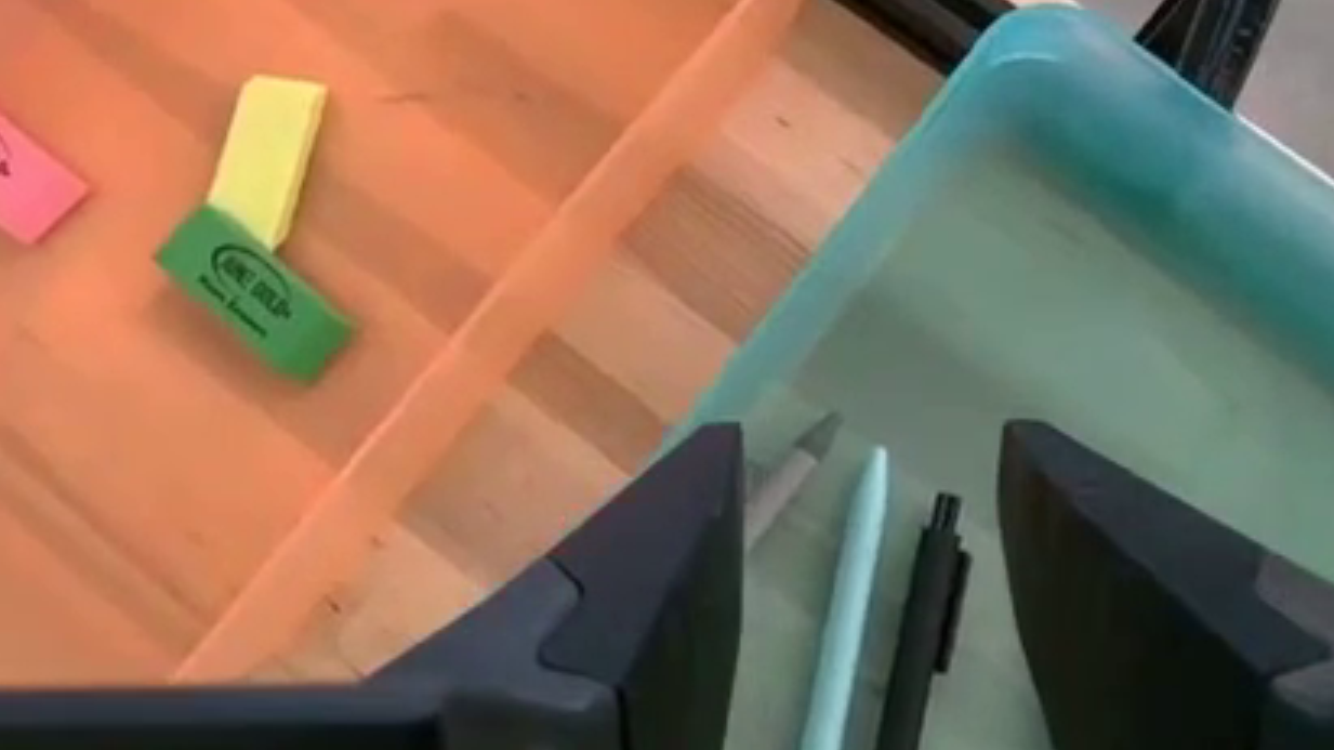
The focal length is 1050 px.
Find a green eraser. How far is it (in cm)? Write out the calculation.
Location: (215, 261)
Edge pixels: (177, 227), (330, 358)
Size in the image = √((330 - 177)² + (358 - 227)²) = 201 px
True size ≈ 5.0 cm
Depth = focal length × true size / size in the image = 1050 × 5.0 / 201 = 26.1 cm
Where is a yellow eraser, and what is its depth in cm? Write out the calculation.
Location: (271, 134)
Edge pixels: (243, 229), (288, 80)
Size in the image = √((288 - 243)² + (229 - 80)²) = 156 px
True size ≈ 4.3 cm
Depth = focal length × true size / size in the image = 1050 × 4.3 / 156 = 28.9 cm
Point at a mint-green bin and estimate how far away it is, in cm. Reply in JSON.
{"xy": [1095, 267], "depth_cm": 28.9}
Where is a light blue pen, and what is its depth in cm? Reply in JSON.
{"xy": [871, 498], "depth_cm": 27.0}
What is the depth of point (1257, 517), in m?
0.276
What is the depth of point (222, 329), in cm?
27.3
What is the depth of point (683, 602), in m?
0.071
